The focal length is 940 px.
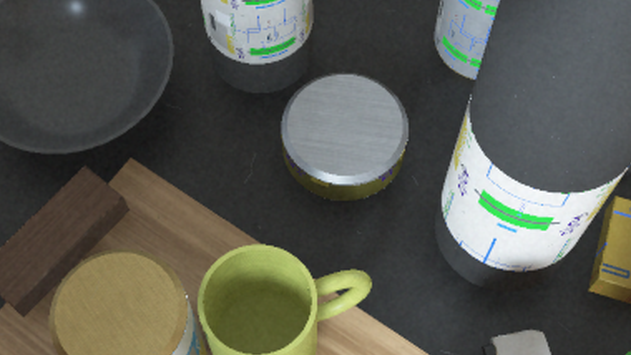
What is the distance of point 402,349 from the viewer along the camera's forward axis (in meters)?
0.60

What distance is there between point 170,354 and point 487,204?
0.19 m

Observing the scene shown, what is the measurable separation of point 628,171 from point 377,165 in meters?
0.17

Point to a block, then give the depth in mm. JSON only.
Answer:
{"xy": [53, 241], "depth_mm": 600}

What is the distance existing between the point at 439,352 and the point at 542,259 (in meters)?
0.09

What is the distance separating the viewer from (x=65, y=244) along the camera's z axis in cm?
59.9

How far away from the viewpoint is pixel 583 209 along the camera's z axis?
50.0 centimetres

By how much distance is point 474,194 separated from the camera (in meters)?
0.52

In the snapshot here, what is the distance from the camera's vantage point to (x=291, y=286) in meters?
0.58

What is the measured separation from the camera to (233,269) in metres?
0.55

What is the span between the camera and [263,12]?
586 millimetres

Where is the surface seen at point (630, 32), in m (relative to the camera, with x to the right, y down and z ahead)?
(0.125, -0.058, 0.378)

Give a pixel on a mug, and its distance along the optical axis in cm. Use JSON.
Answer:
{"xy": [269, 314], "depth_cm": 60.2}

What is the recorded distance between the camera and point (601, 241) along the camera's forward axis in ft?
2.02

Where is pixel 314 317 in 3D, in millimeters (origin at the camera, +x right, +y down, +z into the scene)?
(-1, 77, 519)
